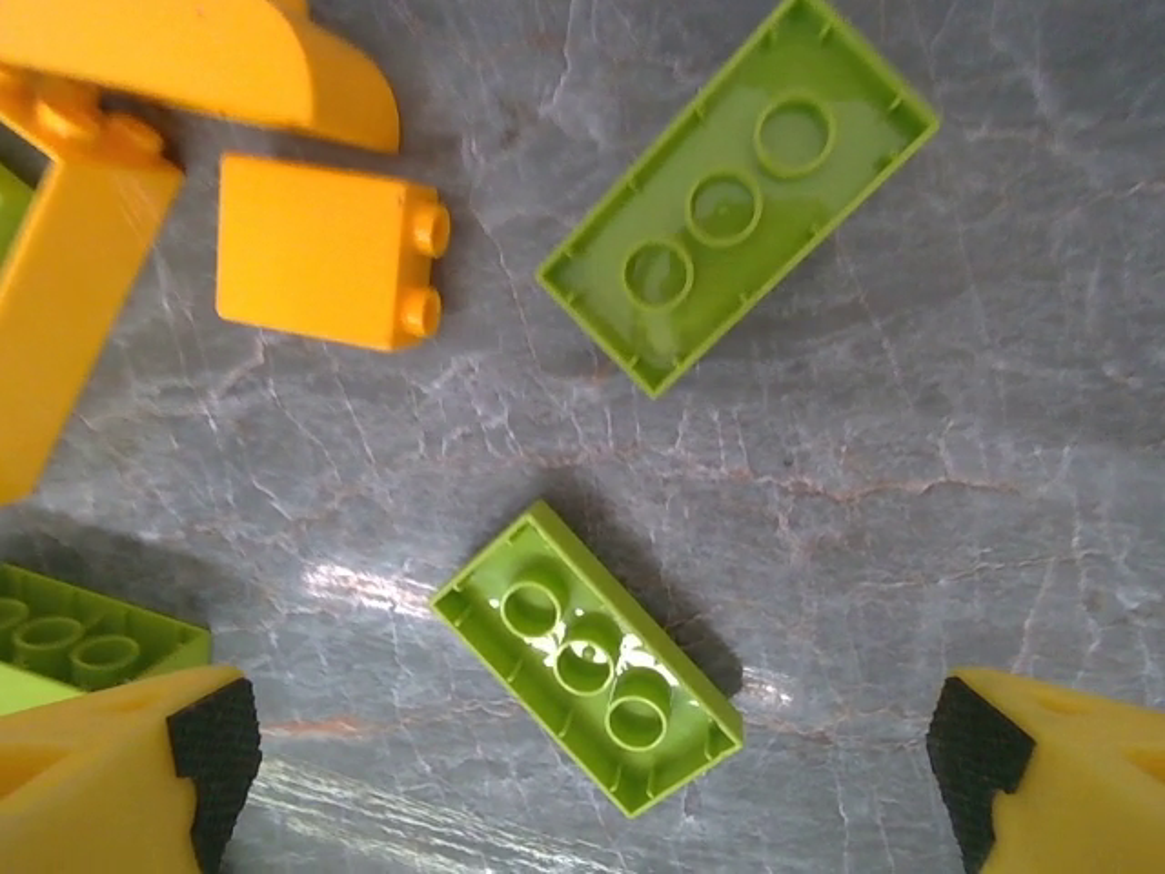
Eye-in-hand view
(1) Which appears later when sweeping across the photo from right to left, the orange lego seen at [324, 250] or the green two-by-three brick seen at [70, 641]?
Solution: The green two-by-three brick
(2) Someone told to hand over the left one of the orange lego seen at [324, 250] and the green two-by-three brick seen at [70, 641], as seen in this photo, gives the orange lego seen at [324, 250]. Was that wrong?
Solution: Yes
